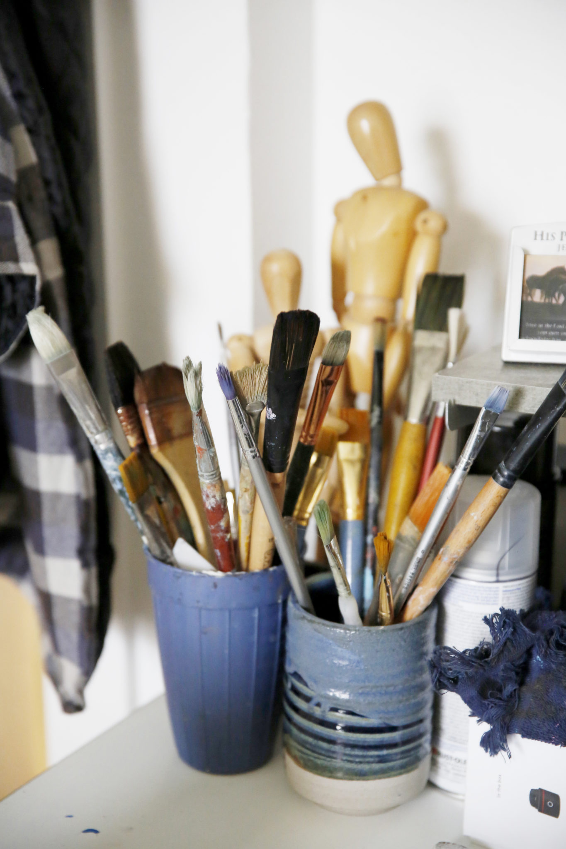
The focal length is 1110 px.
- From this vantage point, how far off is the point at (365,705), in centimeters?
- approx. 60.5 cm
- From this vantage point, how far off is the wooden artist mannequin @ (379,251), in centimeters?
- approx. 71.3 cm
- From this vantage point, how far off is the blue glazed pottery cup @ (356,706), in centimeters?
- approx. 60.5 cm
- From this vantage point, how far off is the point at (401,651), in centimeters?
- approx. 60.6 cm
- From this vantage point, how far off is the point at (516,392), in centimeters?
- approx. 59.2 cm
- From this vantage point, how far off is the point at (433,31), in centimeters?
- approx. 74.3 cm
